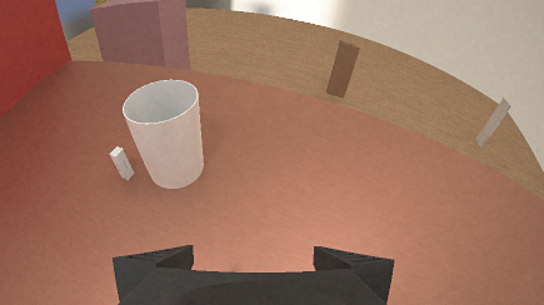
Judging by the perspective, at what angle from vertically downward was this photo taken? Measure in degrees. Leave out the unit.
44

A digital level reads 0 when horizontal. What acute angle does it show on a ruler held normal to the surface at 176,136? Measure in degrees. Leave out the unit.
2

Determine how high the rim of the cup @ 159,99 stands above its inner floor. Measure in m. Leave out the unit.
0.125

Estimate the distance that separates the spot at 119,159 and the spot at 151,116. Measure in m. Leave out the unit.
0.080

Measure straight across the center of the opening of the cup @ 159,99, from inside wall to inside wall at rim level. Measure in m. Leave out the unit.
0.095

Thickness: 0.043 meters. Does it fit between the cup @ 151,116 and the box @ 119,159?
no

